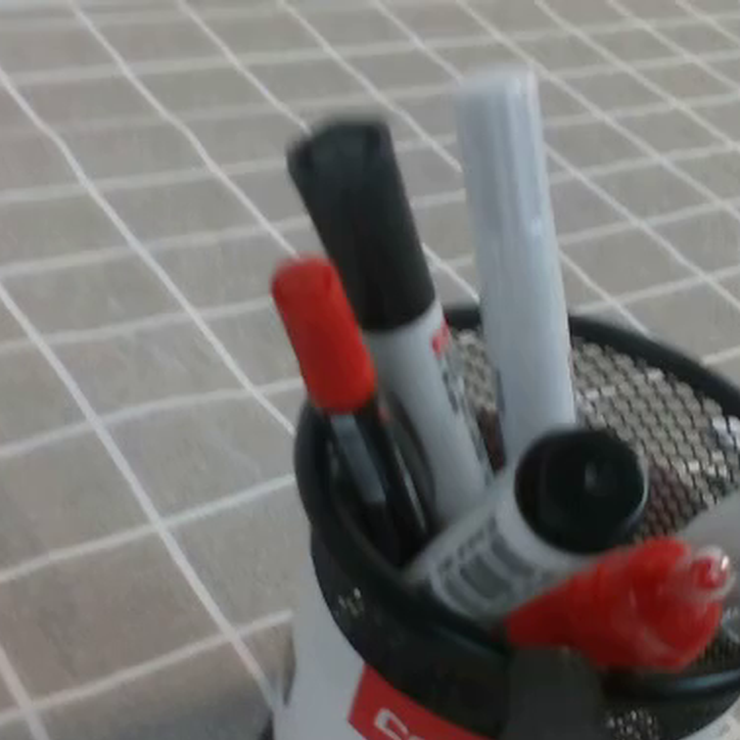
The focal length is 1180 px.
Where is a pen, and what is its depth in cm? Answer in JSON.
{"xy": [496, 102], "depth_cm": 18.6}
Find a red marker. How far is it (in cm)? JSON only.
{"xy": [641, 611], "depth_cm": 14.0}
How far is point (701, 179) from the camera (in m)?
0.50
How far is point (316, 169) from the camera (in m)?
0.17
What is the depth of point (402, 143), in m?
0.47
